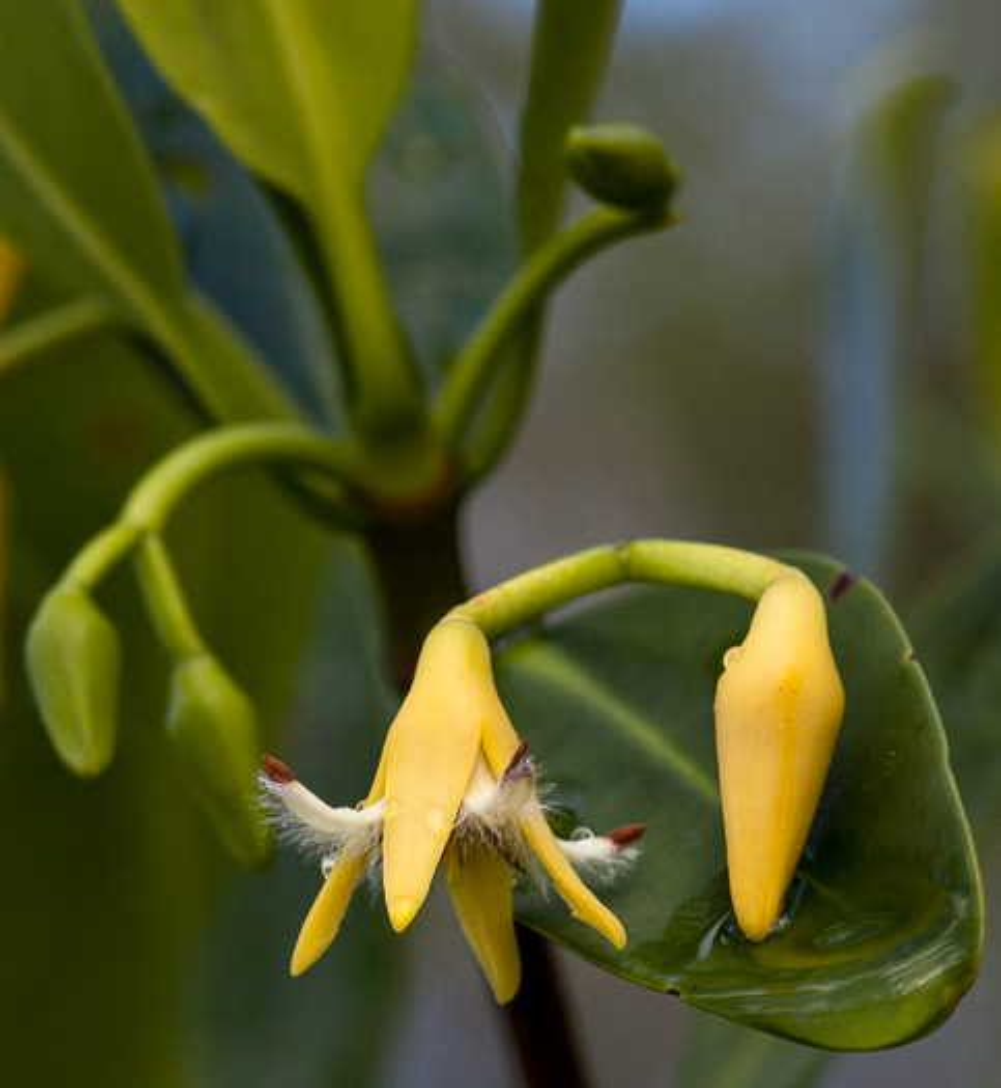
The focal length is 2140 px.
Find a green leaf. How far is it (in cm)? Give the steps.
Position in the image: (664, 780)
Endpoints: (548, 631), (954, 1004)
Span in pixels = √((954 - 548)² + (1004 - 631)²) = 551 px
Real span ≈ 2.8 cm
Depth = focal length × real span / span in pixels = 2140 × 2.8 / 551 = 10.9 cm
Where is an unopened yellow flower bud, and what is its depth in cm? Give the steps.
Position in the image: (774, 745)
Endpoints: (753, 939), (794, 575)
Span in pixels = √((794 - 753)² + (939 - 575)²) = 366 px
Real span ≈ 1.8 cm
Depth = focal length × real span / span in pixels = 2140 × 1.8 / 366 = 10.5 cm
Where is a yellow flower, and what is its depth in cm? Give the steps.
Position in the image: (446, 815)
Endpoints: (425, 641), (517, 989)
Span in pixels = √((517 - 425)² + (989 - 641)²) = 360 px
Real span ≈ 1.8 cm
Depth = focal length × real span / span in pixels = 2140 × 1.8 / 360 = 10.7 cm
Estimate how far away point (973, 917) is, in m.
0.10
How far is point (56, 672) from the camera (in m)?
0.12
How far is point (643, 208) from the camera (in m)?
0.13
